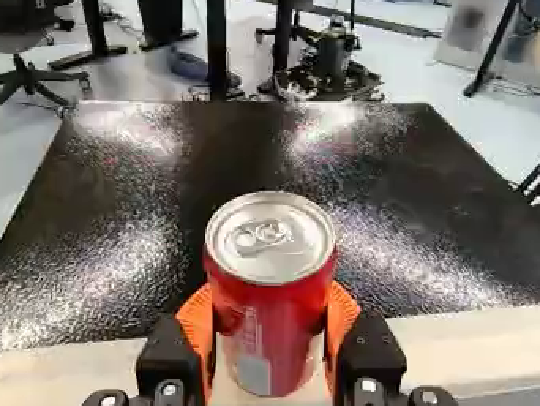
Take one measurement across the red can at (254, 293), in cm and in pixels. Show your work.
Actual size: about 4.9 cm
Edge pixels: (212, 293), (327, 293)
Size in the image = 327 - 212 = 115 px
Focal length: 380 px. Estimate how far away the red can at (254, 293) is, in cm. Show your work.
Distance from the camera = focal length * actual size / size in the image = 380 * 4.9 / 115 = 16.2 cm
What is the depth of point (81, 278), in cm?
25.7
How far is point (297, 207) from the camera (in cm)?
16.9
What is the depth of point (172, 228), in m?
0.303
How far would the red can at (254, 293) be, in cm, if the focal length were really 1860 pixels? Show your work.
Distance from the camera = focal length * actual size / size in the image = 1860 * 4.9 / 115 = 79.3 cm
